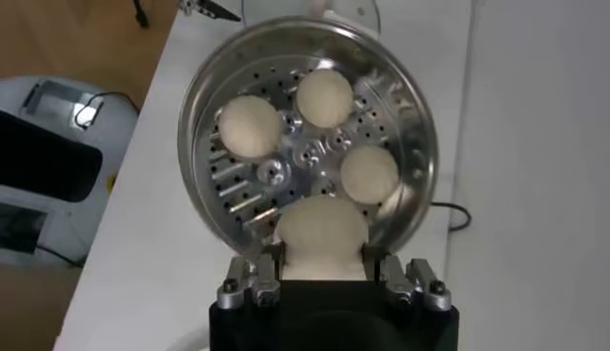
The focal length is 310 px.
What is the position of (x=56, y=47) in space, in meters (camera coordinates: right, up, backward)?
(-0.991, 0.510, -1.218)

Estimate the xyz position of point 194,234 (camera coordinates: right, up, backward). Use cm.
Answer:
(-18.1, -9.1, -49.6)

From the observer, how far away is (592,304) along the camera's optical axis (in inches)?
13.76

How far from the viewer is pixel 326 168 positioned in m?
0.410

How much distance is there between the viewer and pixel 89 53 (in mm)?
1237

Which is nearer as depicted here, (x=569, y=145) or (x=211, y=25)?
(x=569, y=145)

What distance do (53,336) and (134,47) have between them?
1107 mm

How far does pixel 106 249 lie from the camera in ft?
1.532

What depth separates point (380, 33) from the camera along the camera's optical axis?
644mm

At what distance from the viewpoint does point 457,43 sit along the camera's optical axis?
0.687 metres

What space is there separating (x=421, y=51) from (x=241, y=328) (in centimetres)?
68.2

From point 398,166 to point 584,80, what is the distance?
0.290 meters

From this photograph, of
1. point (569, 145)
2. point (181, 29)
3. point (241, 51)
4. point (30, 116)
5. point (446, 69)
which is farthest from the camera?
point (30, 116)

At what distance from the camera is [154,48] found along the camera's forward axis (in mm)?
1294

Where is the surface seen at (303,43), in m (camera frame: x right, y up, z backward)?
(-0.006, 0.171, -0.398)

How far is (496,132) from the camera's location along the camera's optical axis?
1.842 ft

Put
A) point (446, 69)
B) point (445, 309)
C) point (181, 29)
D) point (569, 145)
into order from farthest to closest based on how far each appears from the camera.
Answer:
point (446, 69)
point (181, 29)
point (569, 145)
point (445, 309)

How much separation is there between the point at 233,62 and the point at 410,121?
22.9 cm

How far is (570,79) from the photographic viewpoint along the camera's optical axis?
1.464 ft

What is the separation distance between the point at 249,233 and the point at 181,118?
0.149 metres

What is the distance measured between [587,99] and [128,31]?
150.3 centimetres

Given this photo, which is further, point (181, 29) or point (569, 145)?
point (181, 29)

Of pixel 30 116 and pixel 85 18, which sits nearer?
pixel 30 116
